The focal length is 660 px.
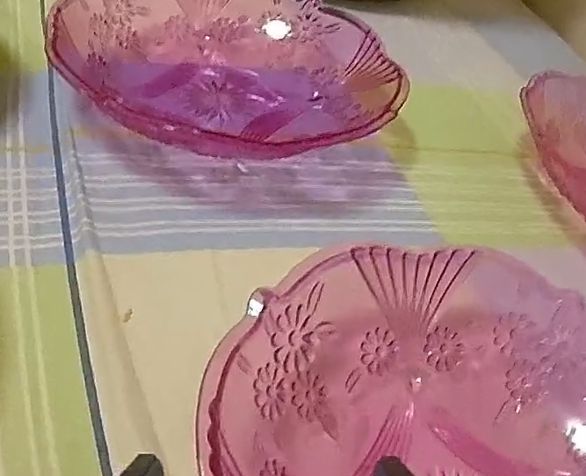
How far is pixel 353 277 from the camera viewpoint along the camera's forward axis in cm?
23.5

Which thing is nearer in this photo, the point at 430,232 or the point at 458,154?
the point at 430,232

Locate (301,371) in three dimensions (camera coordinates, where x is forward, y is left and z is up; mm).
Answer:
(219, -3, -45)

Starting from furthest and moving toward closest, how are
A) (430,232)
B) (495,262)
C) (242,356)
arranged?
(430,232), (495,262), (242,356)

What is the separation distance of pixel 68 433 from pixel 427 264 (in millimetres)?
146

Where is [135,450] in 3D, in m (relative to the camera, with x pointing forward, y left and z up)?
(0.207, 0.053, -0.071)

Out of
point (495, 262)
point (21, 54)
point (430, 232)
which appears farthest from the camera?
point (21, 54)

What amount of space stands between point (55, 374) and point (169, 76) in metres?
0.202

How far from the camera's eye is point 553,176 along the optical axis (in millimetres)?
334

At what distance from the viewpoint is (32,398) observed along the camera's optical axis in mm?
210

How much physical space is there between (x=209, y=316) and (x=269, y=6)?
0.225m

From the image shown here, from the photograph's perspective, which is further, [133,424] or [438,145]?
[438,145]

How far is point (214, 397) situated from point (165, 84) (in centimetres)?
22.6

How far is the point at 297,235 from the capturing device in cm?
29.8

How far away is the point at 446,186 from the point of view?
354mm

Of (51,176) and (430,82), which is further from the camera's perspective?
(430,82)

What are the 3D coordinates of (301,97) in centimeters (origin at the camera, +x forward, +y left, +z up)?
(37.1, -0.5, 8.1)

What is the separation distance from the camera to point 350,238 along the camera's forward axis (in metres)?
0.306

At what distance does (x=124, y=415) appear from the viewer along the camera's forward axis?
215 millimetres

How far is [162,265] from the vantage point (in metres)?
0.268

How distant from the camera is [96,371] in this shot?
0.225 m

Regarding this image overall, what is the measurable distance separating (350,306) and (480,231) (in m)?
0.130
